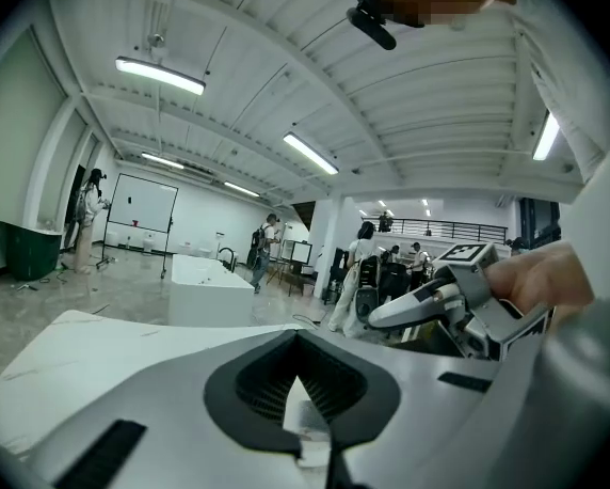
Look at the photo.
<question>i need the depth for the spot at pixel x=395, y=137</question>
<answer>207 centimetres</answer>
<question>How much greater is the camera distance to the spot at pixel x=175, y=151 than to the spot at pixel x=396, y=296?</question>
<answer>82 centimetres</answer>
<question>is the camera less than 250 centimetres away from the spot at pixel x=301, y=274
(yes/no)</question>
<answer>no</answer>
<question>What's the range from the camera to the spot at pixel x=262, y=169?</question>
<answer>412 centimetres</answer>
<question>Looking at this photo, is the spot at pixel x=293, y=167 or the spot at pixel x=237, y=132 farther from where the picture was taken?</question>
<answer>the spot at pixel x=293, y=167</answer>
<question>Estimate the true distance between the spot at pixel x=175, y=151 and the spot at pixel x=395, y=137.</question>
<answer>495 centimetres</answer>
